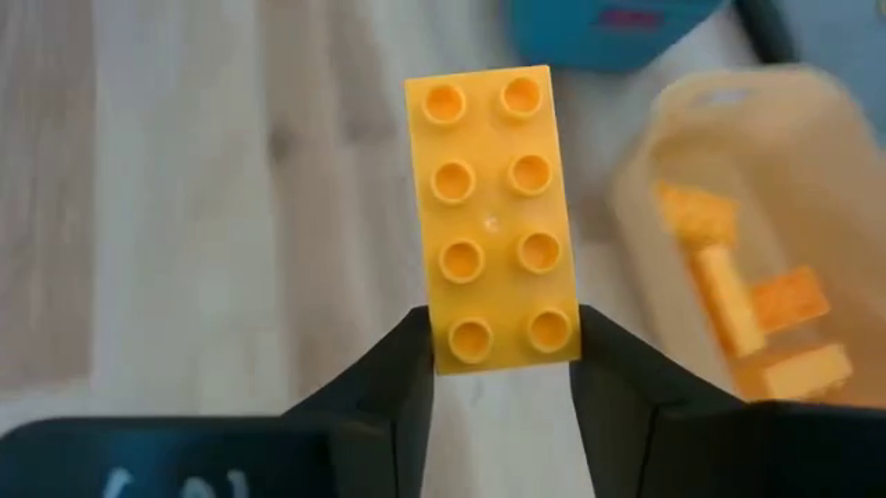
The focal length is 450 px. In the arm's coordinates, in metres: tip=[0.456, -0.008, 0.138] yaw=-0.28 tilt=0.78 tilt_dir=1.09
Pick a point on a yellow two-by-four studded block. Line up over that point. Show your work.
Yellow two-by-four studded block: pixel (492, 208)
Where the gripper would land: (491, 326)
Offset right in the image ≈ -0.006 m
Offset up in the image ≈ 0.019 m
Image right, in the arm's axes = (cos(yaw), sin(yaw)) = (cos(-0.28), sin(-0.28)) = (0.961, -0.276)
Image up, in the arm's axes = (-sin(yaw), cos(yaw)) = (0.276, 0.961)
Move = offset right × image right + offset up × image up = -0.006 × (0.961, -0.276) + 0.019 × (0.276, 0.961) = (-0.001, 0.020) m
Goal = tip + move = (0.456, -0.008) + (-0.001, 0.020) = (0.455, 0.012) m
Distance to move = √((-0.001)² + 0.020²) = 0.02002 m
Lined up to begin with (within 0.02 m)? 0.02002 ≥ 0.02, so no
